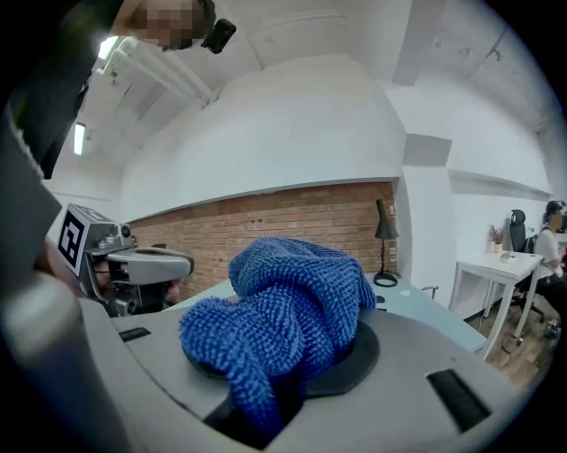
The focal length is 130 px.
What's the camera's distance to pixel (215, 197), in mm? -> 1110mm.
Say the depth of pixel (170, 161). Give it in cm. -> It's about 135.8cm away.
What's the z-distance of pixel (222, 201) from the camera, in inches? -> About 49.3in.
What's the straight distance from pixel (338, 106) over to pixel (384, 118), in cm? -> Around 35.9cm.
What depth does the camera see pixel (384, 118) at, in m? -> 0.685m, roughly.
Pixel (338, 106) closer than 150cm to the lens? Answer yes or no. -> Yes
